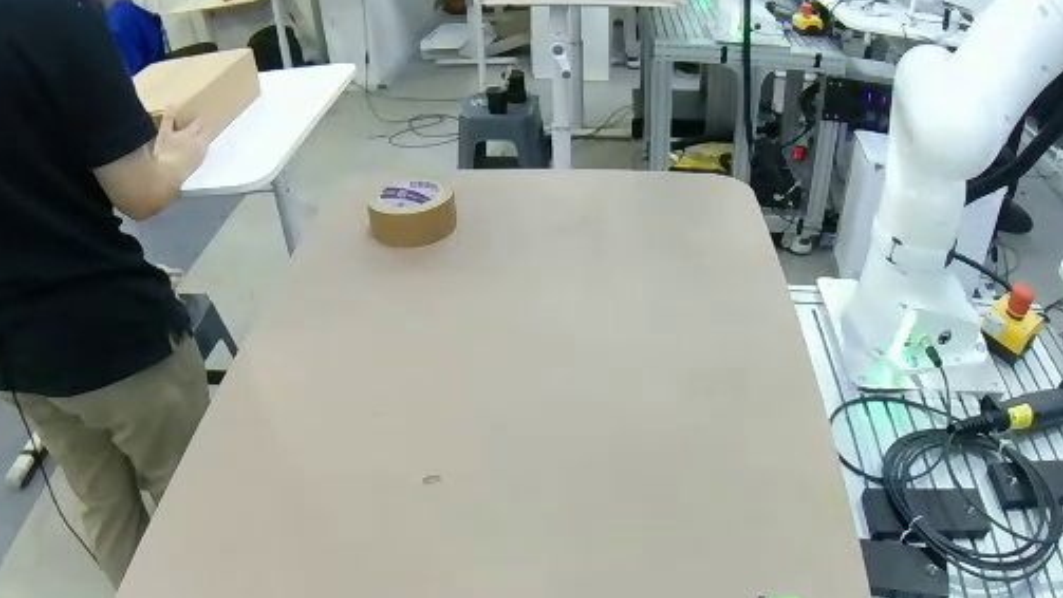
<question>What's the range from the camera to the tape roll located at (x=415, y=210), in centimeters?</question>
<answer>89.6 centimeters</answer>
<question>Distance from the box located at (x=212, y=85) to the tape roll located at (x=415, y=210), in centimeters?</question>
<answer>67.6 centimeters</answer>
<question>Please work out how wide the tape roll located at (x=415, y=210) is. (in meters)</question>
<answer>0.104 meters</answer>
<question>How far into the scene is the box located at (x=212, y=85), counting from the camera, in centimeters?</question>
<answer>128.6 centimeters</answer>
